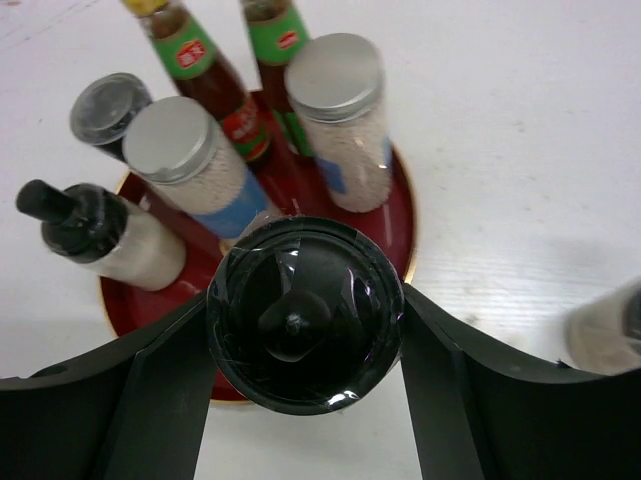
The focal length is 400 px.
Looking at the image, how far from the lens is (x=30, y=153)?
47.8 centimetres

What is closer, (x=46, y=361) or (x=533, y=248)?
(x=533, y=248)

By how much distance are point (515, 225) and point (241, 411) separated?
0.28m

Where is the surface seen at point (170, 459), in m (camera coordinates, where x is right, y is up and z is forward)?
(-0.036, -0.052, 0.093)

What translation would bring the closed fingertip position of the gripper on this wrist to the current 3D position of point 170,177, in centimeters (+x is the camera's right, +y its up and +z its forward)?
(-8.7, 5.9, 8.9)

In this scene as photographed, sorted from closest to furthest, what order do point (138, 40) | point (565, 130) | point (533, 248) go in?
point (533, 248) < point (565, 130) < point (138, 40)

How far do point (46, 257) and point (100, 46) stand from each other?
0.30 meters

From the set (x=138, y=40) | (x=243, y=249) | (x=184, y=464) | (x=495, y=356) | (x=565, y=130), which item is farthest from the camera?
(x=138, y=40)

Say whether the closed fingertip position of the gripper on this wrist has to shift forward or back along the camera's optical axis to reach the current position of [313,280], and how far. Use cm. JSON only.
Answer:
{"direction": "back", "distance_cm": 3.0}

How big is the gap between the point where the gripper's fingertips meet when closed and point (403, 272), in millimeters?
182

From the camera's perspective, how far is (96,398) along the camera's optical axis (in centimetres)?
6.3

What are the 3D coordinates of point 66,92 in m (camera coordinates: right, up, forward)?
(-0.330, 0.195, 0.503)

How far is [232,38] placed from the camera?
0.47 meters

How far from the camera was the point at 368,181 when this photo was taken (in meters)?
0.31

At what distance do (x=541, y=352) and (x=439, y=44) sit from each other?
1.045ft

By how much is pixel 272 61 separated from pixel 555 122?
264mm

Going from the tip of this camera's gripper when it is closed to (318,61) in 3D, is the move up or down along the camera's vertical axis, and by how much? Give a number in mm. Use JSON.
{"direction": "up", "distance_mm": 130}

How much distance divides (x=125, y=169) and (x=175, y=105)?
22.9 centimetres

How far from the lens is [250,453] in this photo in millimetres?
314

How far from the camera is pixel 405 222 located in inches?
13.45

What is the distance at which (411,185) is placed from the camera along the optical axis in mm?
336

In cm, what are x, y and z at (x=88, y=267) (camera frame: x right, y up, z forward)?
(-18.1, -1.9, 30.3)

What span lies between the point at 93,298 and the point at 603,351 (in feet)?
1.42

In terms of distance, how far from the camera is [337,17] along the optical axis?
454mm

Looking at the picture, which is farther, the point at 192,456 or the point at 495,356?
the point at 192,456

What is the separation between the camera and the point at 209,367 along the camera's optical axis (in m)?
0.12

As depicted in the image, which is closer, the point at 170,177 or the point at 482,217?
the point at 170,177
